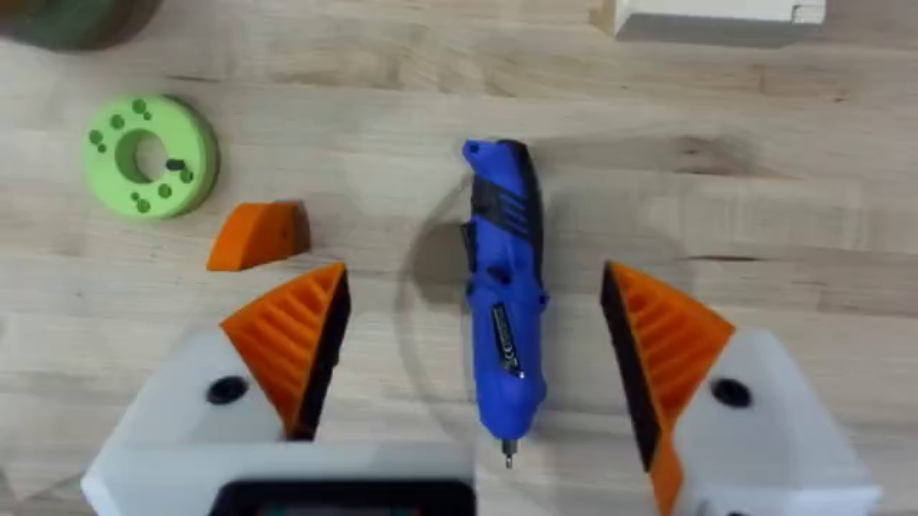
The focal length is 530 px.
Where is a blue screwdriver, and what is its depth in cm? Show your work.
Location: (502, 231)
Edges: (497, 142), (516, 452)
Size in pixels = √((516 − 497)² + (452 − 142)²) = 311 px
Physical size ≈ 21.3 cm
Distance = focal length × physical size ÷ size in pixels = 530 × 21.3 ÷ 311 = 36.3 cm
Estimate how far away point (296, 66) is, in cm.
37.4
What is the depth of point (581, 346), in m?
0.38
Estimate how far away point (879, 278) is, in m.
0.37
